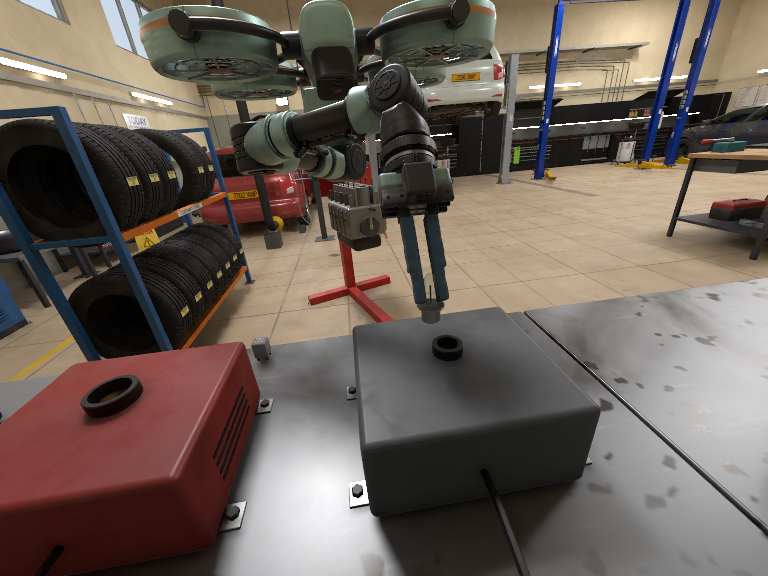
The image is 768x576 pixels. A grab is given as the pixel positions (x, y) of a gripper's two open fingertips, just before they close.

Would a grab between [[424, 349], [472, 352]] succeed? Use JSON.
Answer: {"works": true}

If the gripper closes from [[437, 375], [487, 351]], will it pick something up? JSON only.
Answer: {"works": false, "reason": "misses"}

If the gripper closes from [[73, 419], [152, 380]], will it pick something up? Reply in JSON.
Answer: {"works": true}

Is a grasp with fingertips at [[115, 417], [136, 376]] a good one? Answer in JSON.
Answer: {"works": true}

